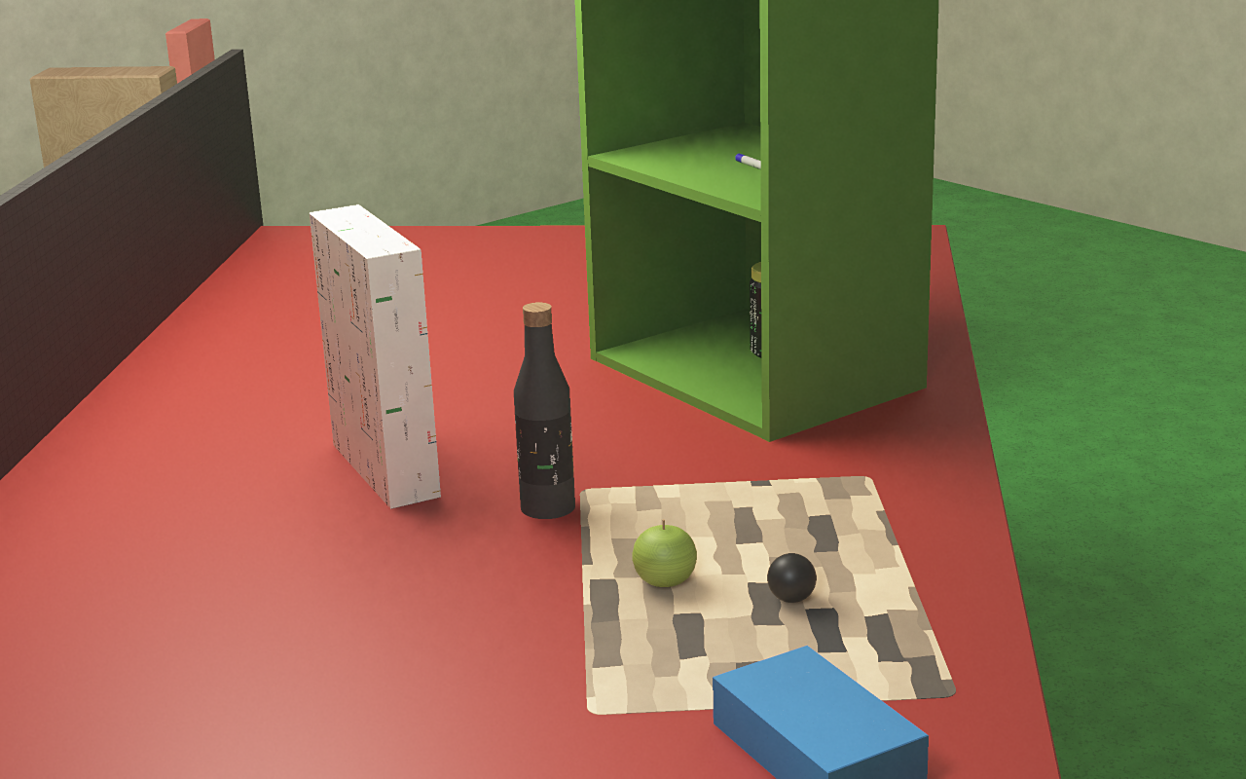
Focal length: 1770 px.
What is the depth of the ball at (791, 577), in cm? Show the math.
Real size ≈ 4.6 cm
Endpoints: (791, 553), (791, 602)
Size in the image = 602 − 553 = 49 px
Depth = focal length × real size ÷ size in the image = 1770 × 4.6 ÷ 49 = 166.2 cm
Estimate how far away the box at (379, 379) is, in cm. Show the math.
Real size ≈ 33.7 cm
Endpoints: (362, 208), (393, 507)
Size in the image = √((393 − 362)² + (507 − 208)²) = 301 px
Depth = focal length × real size ÷ size in the image = 1770 × 33.7 ÷ 301 = 198.2 cm
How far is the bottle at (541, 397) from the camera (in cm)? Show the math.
Real size ≈ 23.8 cm
Endpoints: (536, 303), (549, 518)
Size in the image = √((549 − 536)² + (518 − 303)²) = 215 px
Depth = focal length × real size ÷ size in the image = 1770 × 23.8 ÷ 215 = 195.9 cm
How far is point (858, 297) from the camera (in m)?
2.091
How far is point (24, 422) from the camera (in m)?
2.105
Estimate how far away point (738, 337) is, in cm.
236.4
